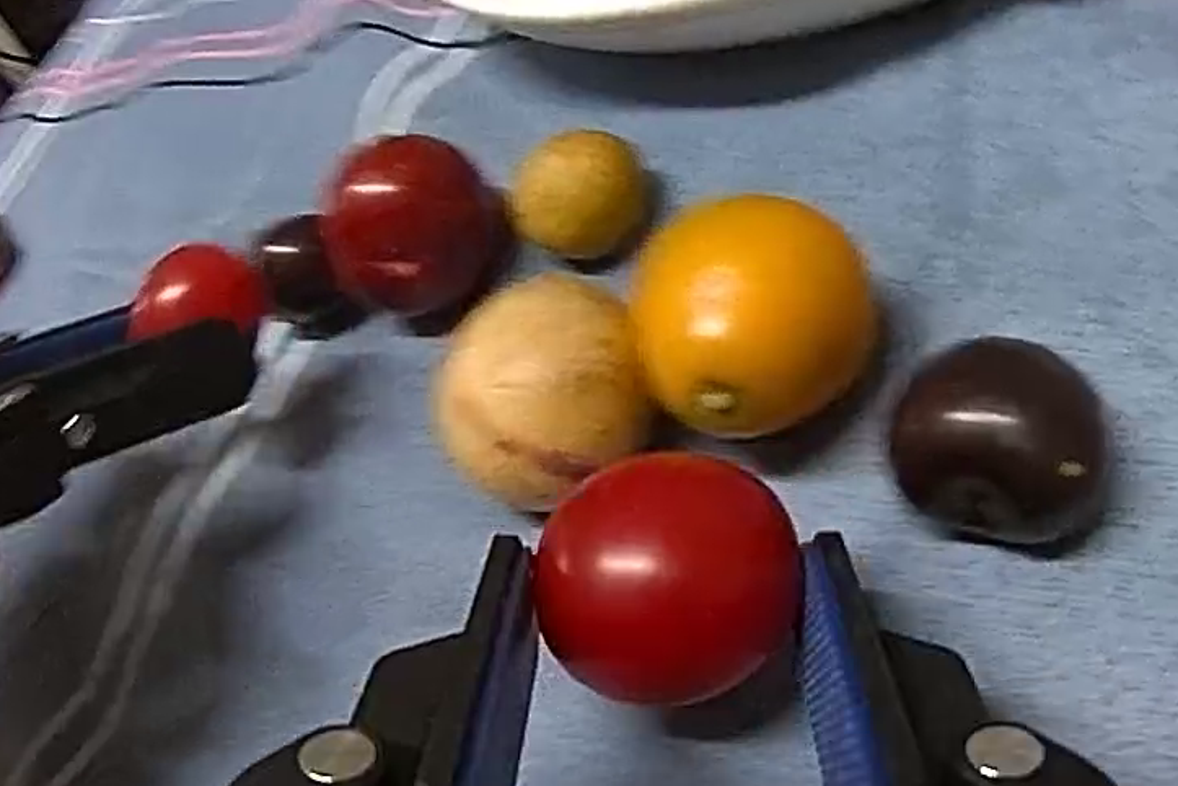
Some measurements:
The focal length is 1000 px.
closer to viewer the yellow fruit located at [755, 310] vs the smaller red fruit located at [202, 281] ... The yellow fruit
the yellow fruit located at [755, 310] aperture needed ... 4 centimetres
